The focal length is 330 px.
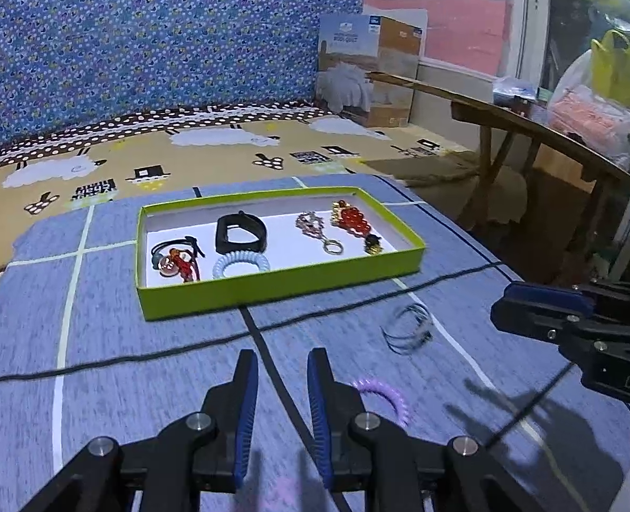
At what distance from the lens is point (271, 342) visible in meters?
0.234

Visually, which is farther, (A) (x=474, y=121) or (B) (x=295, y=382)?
(A) (x=474, y=121)

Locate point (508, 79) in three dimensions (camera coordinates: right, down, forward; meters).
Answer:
(0.616, -0.552, 0.771)

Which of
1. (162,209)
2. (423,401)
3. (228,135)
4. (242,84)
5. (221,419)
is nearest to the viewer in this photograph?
(221,419)

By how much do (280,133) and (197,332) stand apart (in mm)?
961

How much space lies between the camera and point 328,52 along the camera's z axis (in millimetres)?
1330

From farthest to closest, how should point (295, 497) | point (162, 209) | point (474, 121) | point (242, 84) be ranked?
point (242, 84) > point (474, 121) > point (162, 209) > point (295, 497)

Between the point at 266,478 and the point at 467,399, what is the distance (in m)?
0.156

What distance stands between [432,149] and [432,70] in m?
0.527

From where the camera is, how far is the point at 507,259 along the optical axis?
46.61 inches

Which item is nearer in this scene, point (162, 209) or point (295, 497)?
point (295, 497)

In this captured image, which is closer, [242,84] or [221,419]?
[221,419]

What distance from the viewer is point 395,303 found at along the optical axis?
0.955 ft

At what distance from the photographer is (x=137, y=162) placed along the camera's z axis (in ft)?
2.389

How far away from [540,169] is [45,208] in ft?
5.275

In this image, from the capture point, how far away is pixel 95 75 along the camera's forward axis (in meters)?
0.933

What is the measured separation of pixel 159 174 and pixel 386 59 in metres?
1.051

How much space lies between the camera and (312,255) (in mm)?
336

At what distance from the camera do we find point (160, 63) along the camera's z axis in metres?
1.071

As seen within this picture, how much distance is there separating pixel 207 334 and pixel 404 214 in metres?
0.330

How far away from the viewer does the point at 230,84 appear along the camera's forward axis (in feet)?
4.255

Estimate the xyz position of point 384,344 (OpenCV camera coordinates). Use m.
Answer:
(0.056, 0.070, 0.249)

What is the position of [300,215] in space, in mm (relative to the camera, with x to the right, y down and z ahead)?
(-17, -50, 394)
